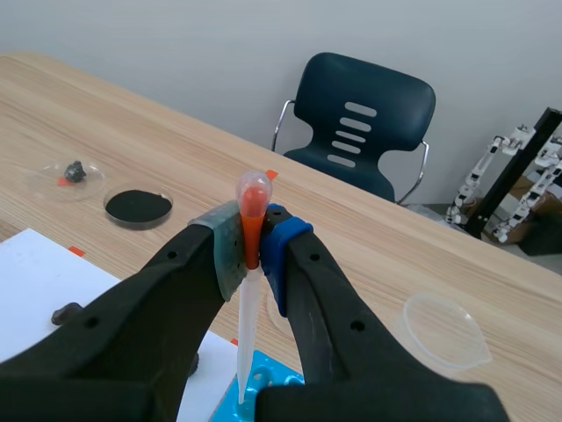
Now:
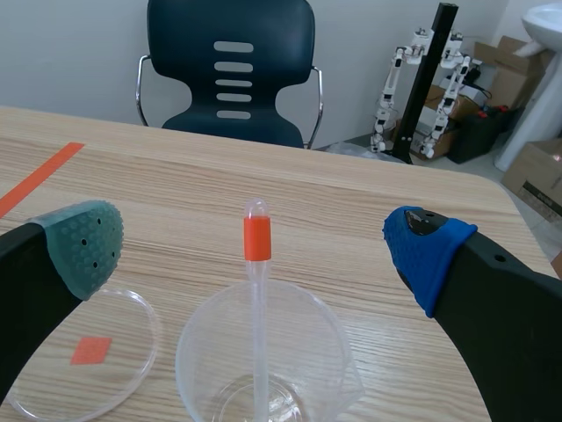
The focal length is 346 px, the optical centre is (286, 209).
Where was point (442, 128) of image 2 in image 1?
[520, 218]
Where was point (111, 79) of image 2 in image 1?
[254, 108]
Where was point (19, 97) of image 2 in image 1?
[186, 107]
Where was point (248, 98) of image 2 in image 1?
[358, 150]
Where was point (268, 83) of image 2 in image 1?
[379, 143]
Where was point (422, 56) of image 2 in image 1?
[518, 150]
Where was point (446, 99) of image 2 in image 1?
[532, 193]
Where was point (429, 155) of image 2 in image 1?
[502, 239]
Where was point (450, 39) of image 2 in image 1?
[550, 141]
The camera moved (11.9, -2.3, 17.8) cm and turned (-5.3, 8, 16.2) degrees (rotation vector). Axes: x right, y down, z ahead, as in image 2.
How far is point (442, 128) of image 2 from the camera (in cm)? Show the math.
Match in image 1: (520, 218)
Lens distortion: small
Corrected for the turn = (520, 218) rotated by (5.3, -8, -16.2) degrees = (447, 132)
Shift in x = 447 - 442 = 5 px, too small to triangulate
Depth by eye ≈ 162.2 cm
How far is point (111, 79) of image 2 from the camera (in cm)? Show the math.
Match in image 1: (254, 108)
Lens distortion: small
Corrected for the turn = (254, 108) rotated by (5.3, -8, -16.2) degrees = (170, 90)
Shift in x = 170 - 111 = 59 px
Pixels from centre = 170 - 286 = -116 px
Depth = (focal length · move right - pixels from centre · move ahead) / shift = (346 · 11.9 - (-116) · 17.8) / 59 = (4117.4 - (-2064.8)) / 59 = 6182.2 / 59 = 104.8 cm
